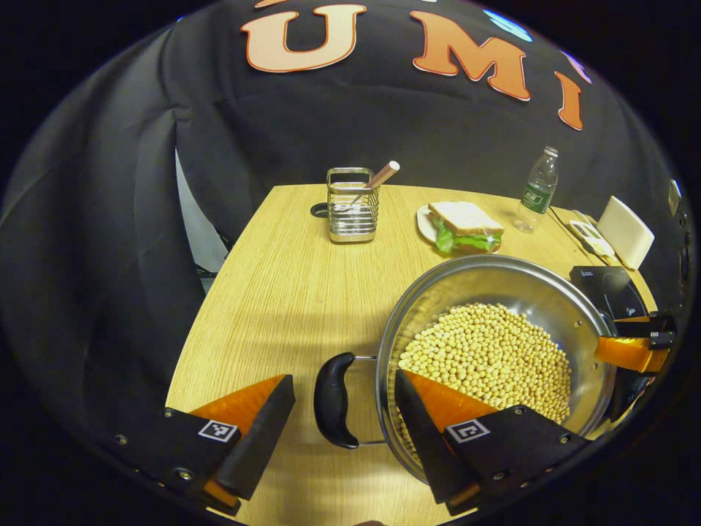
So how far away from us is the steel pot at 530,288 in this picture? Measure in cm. The camera sees the steel pot at 530,288 at a depth of 21.0 cm.
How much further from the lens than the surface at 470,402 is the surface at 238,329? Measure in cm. Taking the surface at 470,402 as the reference, the surface at 238,329 is farther away by 13.2 cm.
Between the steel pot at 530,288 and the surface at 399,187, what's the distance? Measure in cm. Between the steel pot at 530,288 and the surface at 399,187, the distance is 40.3 cm.
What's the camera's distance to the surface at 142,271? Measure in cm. The camera's distance to the surface at 142,271 comes out to 37.9 cm.
